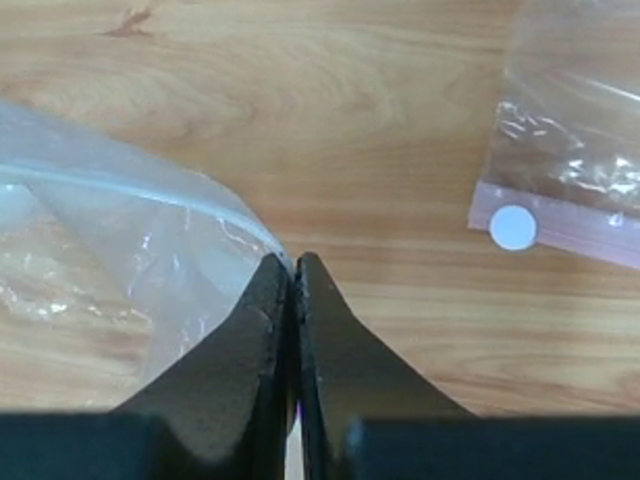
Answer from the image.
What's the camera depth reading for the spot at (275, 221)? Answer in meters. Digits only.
0.324

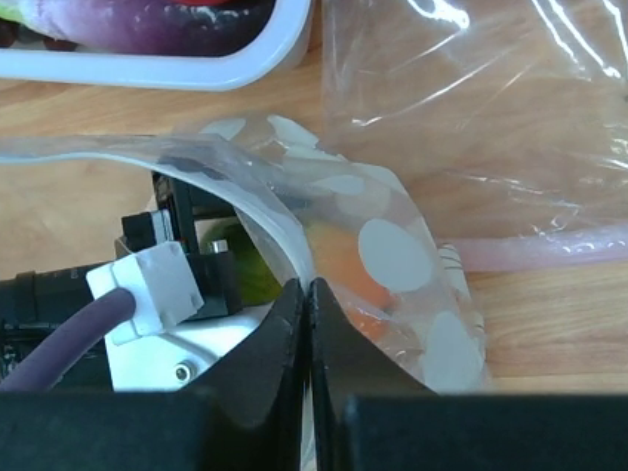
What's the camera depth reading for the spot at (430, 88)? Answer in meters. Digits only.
0.304

